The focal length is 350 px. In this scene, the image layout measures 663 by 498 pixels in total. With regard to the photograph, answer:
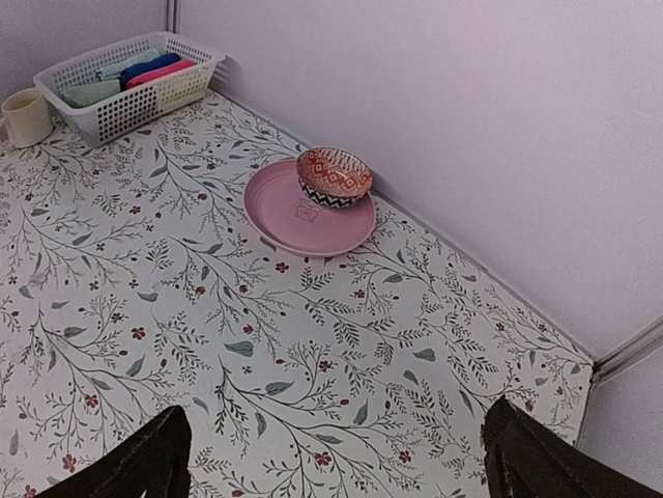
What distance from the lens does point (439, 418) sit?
36.8 cm

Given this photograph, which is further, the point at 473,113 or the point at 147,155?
the point at 147,155

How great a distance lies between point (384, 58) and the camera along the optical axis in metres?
0.48

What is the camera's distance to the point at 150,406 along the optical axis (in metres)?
0.30

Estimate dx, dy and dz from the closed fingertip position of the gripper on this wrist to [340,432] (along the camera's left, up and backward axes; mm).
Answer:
(-6, -142, -244)

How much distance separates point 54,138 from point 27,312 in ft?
1.27

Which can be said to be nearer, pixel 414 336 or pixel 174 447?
pixel 174 447

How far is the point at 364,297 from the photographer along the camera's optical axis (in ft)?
1.50

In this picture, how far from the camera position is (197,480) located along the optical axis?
27.1 cm

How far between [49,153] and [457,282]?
0.75 meters

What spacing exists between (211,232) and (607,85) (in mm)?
551

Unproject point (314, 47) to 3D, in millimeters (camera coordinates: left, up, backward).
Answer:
(32, 338, -535)

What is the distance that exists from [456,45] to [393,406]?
462 millimetres

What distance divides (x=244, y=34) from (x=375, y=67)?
306 millimetres

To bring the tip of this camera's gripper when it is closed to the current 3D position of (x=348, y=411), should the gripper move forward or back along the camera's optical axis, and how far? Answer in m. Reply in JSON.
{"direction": "forward", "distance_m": 0.262}

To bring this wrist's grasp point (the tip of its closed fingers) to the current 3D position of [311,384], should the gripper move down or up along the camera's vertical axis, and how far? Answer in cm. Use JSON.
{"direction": "down", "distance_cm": 9.8}

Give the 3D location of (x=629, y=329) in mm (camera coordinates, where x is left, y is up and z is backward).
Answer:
(-487, -135, -428)

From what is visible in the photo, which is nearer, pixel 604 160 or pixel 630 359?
pixel 604 160

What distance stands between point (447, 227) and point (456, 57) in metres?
0.27

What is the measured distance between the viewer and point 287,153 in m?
0.62

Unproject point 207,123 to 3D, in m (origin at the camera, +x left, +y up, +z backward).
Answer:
(0.243, 0.238, -0.628)

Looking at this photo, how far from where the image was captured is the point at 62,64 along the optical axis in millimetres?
517

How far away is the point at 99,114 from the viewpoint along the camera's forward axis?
0.46 m

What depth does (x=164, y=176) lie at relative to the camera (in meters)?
0.51

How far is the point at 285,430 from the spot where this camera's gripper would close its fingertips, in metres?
0.27

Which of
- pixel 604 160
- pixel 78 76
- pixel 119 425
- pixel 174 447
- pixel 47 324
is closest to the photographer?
pixel 174 447

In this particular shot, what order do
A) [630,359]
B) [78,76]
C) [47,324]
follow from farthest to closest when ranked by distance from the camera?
1. [78,76]
2. [630,359]
3. [47,324]
